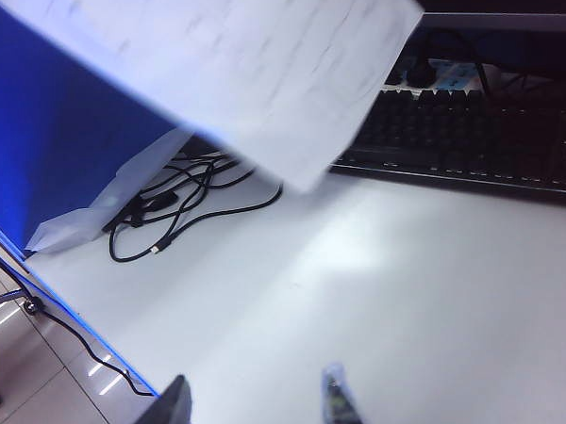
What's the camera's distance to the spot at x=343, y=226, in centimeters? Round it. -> about 47 centimeters
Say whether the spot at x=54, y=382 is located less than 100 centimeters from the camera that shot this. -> no
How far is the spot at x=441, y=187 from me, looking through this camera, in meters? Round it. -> about 0.47 meters
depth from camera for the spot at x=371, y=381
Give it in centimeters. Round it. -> about 33 centimeters
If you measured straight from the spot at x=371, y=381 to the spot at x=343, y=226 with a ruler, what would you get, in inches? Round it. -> about 7 inches
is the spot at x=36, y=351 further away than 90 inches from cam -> no
